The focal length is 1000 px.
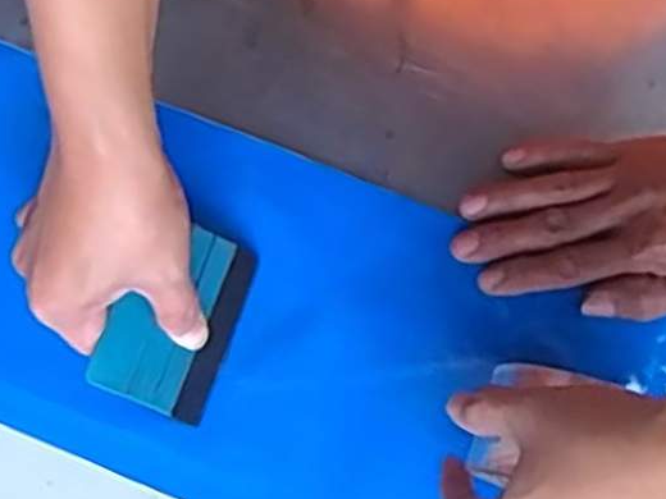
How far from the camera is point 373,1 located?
0.597 meters

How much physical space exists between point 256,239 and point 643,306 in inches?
8.20

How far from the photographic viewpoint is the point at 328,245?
0.554 meters

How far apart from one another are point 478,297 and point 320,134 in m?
0.129

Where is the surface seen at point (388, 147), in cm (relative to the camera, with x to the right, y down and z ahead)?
(3.1, -5.8, 57.4)

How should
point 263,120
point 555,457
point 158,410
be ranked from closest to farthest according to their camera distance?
point 555,457 → point 158,410 → point 263,120

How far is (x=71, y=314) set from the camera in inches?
18.11

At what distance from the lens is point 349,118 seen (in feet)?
1.894

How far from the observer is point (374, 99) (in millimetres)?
580

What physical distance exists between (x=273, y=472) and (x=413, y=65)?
245 millimetres

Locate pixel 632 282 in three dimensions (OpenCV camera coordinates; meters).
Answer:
(0.156, 0.017, 0.532)

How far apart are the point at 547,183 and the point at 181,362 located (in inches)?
8.64

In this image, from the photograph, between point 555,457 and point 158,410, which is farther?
point 158,410

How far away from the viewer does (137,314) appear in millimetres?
498

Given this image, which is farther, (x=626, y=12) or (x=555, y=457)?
(x=626, y=12)

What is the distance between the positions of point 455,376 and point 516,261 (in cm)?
7.0

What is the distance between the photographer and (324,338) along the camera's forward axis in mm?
546

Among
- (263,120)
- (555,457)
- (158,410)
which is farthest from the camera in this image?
(263,120)

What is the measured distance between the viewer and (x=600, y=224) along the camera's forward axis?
53.4cm

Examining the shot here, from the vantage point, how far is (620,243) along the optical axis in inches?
20.89

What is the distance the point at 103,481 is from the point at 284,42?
0.886 ft

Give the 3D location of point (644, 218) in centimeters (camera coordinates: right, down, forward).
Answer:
(16.2, -1.6, 52.8)
